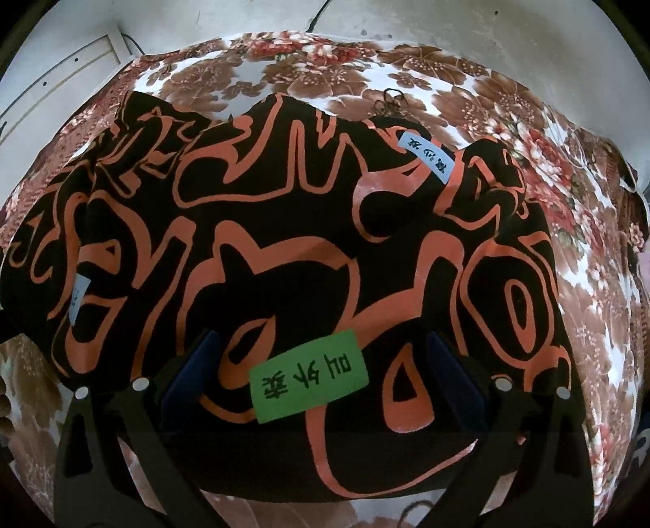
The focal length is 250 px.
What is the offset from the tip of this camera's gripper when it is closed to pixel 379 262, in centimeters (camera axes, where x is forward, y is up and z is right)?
(-0.7, 3.7, 2.6)

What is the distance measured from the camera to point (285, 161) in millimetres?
152

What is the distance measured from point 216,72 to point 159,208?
0.45 m

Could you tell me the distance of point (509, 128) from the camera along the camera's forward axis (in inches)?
13.78

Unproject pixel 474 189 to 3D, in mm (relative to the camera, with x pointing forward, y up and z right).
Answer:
(172, 61, 124)

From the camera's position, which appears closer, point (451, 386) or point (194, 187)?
point (451, 386)

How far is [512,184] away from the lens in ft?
0.54

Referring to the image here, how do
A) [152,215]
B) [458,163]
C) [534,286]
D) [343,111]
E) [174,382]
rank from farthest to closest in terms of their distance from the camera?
[343,111] > [458,163] > [152,215] > [534,286] > [174,382]

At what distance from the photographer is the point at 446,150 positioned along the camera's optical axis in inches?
6.83

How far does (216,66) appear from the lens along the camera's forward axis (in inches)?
15.33

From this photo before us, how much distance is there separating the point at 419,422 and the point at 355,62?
0.59m

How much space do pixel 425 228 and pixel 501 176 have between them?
125 mm

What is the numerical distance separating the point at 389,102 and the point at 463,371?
16.86 inches

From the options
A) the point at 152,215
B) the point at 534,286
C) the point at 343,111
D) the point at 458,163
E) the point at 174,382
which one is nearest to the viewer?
the point at 174,382

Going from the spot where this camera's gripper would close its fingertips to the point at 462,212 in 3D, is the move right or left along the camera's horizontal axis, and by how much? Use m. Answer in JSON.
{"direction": "right", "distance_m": 0.091}

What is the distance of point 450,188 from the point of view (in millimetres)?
167

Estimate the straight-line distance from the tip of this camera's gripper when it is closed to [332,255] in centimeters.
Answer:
4.2

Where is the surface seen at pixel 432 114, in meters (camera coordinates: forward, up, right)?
(0.354, 0.264, 0.191)

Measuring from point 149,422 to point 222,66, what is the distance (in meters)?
0.62

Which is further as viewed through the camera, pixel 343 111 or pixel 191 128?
pixel 343 111

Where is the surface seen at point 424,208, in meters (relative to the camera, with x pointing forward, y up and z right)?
(0.160, 0.039, 0.069)

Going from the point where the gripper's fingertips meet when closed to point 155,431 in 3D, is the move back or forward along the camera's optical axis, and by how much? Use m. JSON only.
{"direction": "back", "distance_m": 0.086}

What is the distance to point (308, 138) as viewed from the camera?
0.16m

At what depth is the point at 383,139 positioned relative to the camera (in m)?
0.16

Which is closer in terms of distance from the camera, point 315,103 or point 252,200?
point 252,200

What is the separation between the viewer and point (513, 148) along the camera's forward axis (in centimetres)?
33.6
